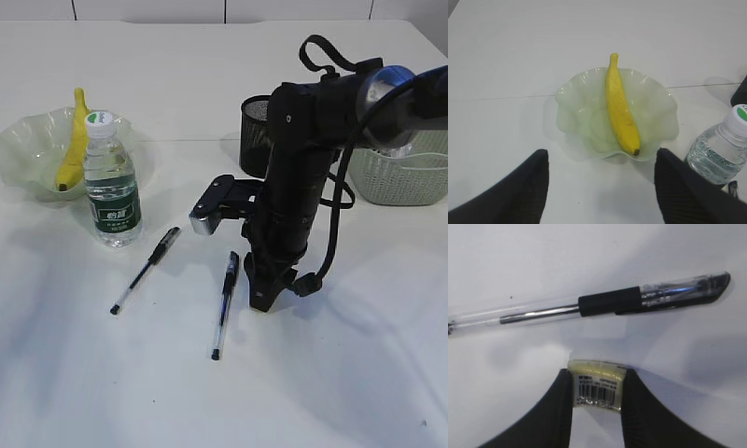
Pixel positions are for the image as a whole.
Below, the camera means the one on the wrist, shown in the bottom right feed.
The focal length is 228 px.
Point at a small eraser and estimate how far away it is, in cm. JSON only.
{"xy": [597, 389], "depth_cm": 11.1}
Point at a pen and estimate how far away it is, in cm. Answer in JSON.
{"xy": [588, 304], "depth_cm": 10.5}
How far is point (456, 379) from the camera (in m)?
0.134
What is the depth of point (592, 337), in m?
0.117
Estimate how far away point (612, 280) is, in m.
0.109
